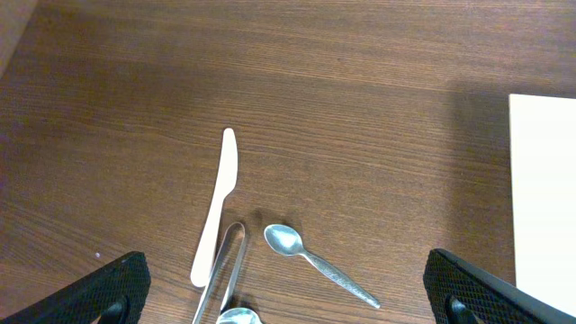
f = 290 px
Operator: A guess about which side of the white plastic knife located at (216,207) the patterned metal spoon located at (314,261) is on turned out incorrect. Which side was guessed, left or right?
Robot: left
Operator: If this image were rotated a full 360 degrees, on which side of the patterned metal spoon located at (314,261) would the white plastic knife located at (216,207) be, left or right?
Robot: left
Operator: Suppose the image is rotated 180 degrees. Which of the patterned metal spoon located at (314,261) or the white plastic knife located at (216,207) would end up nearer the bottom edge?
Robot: the white plastic knife
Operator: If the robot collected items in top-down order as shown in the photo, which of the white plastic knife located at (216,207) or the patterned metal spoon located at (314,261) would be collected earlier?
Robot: the white plastic knife
